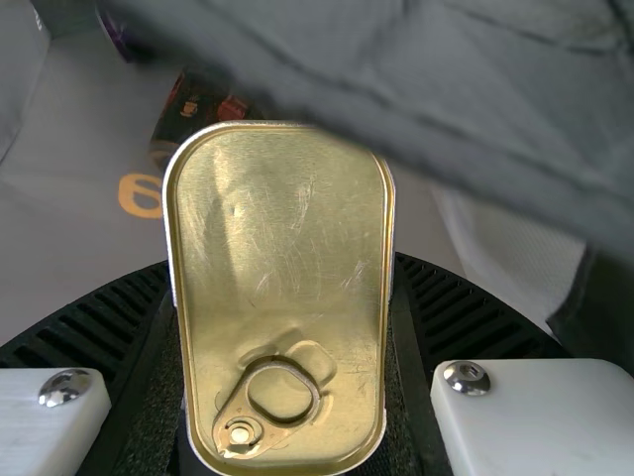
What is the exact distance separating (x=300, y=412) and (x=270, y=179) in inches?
2.40

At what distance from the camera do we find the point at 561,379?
0.204ft

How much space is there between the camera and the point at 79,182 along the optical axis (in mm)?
290

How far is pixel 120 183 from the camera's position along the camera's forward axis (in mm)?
286

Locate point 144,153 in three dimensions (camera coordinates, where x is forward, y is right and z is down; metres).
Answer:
(0.294, -0.132, -0.064)

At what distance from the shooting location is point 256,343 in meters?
0.100

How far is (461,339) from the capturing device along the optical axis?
0.079m

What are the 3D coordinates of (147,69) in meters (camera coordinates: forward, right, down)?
(0.328, -0.145, -0.142)

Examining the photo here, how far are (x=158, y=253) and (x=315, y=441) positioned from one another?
7.84 inches

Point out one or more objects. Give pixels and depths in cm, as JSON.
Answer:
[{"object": "tin", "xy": [282, 219], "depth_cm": 9.6}]

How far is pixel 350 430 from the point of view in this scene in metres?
0.105

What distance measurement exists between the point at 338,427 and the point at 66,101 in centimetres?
34.6

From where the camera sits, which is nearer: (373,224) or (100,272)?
(373,224)

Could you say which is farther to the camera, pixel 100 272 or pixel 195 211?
pixel 100 272

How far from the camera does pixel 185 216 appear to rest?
94 mm

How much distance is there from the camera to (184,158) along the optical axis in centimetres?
9.2

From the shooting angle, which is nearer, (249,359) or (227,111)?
(249,359)
